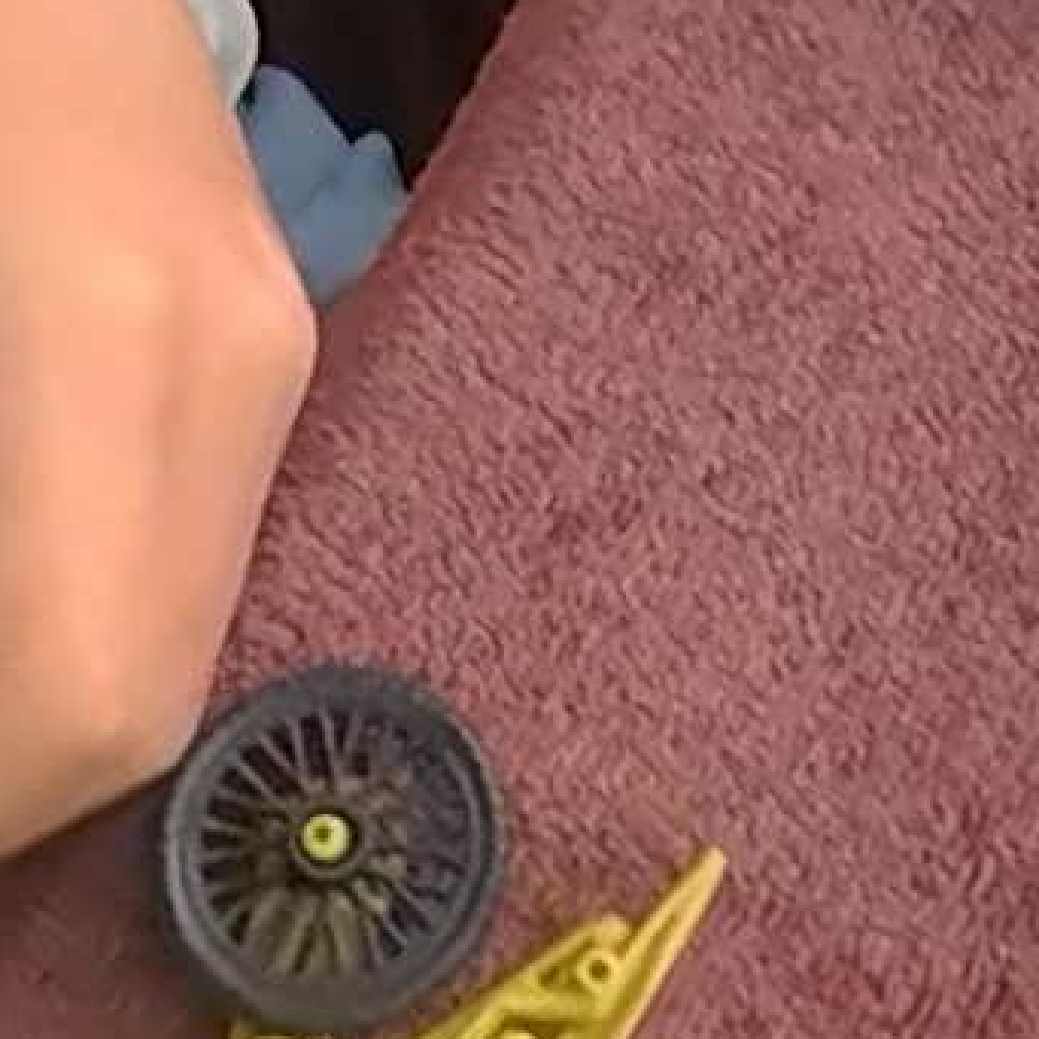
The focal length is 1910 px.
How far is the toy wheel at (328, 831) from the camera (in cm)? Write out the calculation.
Edge pixels: (328, 662), (328, 1038)
Real span: about 4.2 cm
Span in the image = 1038 - 662 = 376 px
Distance = focal length * real span / span in the image = 1910 * 4.2 / 376 = 21.3 cm
